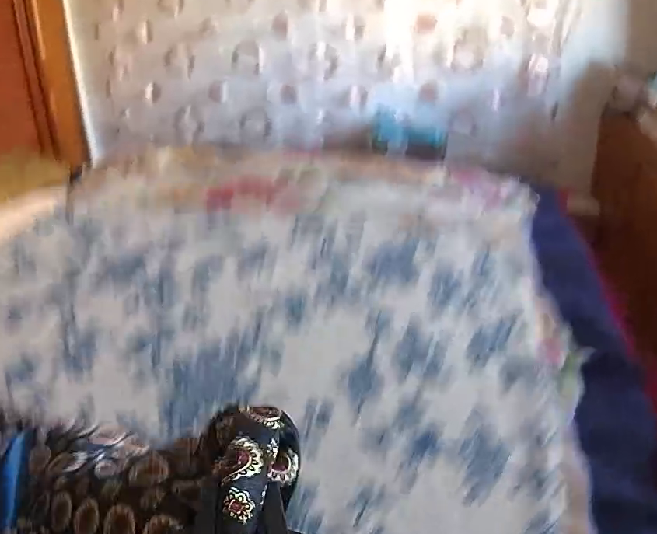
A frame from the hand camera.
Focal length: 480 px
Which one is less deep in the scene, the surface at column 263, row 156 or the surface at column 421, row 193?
The surface at column 421, row 193.
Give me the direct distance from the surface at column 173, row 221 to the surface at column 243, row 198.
Approx. 0.78 m.
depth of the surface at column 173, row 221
Approx. 0.45 m.
